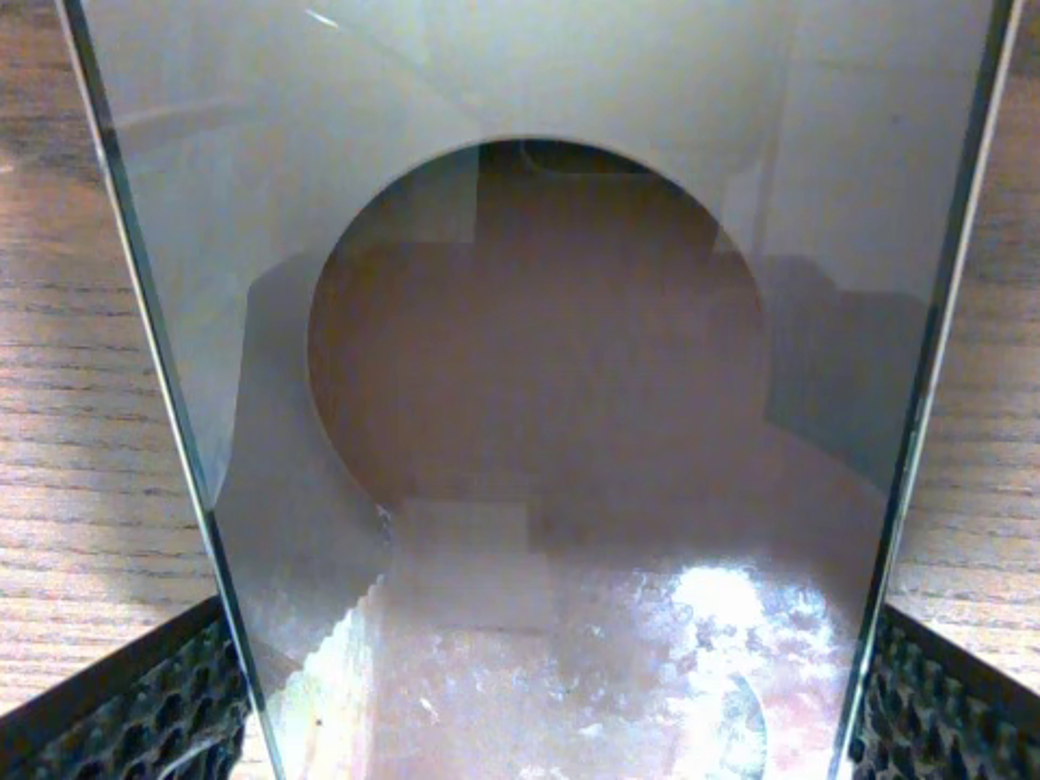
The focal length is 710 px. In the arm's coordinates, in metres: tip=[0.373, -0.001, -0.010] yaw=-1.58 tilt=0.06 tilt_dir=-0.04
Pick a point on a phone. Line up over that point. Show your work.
Phone: at (547, 326)
Spot straight below the gripper: (544, 639)
Offset right in the picture ≈ 0.001 m
Offset up in the picture ≈ 0.046 m
Picture right, in the arm's axes = (cos(yaw), sin(yaw)) = (cos(-1.58), sin(-1.58)) = (-0.009, -1.000)
Picture up, in the arm's axes = (-sin(yaw), cos(yaw)) = (1.000, -0.009)
Move = offset right × picture right + offset up × picture up = 0.001 × (-0.009, -1.000) + 0.046 × (1.000, -0.009) = (0.046, -0.001) m
Target = tip + move = (0.373, -0.001) + (0.046, -0.001) = (0.419, -0.002) m
Distance to move = √(0.046² + (-0.001)²) = 0.046 m
Lined up already (within 0.02 m)? 0.046 ≥ 0.02, so no
